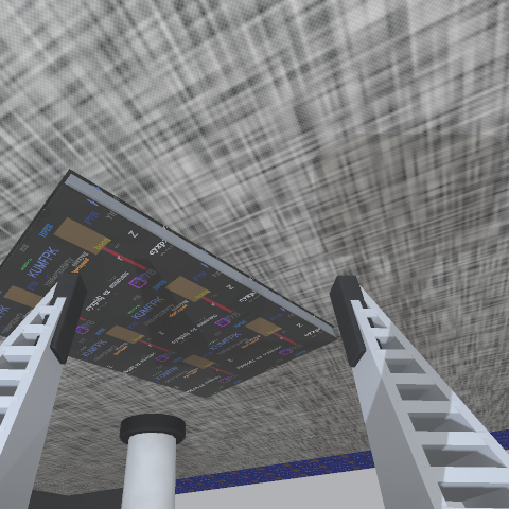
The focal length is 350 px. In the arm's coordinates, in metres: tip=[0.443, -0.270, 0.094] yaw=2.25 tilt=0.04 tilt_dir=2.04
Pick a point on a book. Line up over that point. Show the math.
Book: pixel (146, 296)
Where the gripper would land: (203, 187)
Offset right in the image ~ -0.041 m
Offset up in the image ~ -0.083 m
Image right, in the arm's axes = (cos(yaw), sin(yaw)) = (cos(2.25), sin(2.25)) = (-0.628, 0.778)
Image up, in the arm's axes = (-sin(yaw), cos(yaw)) = (-0.778, -0.628)
Move = offset right * image right + offset up * image up = -0.041 * (-0.628, 0.778) + (-0.083) * (-0.778, -0.628) = (0.090, 0.020) m
New position = tip + move = (0.443, -0.270) + (0.090, 0.020) = (0.533, -0.250) m
Length of the move = sqrt(0.090**2 + 0.020**2) = 0.092 m
Lined up to begin with (within 0.02 m)? 0.092 >= 0.02, so no
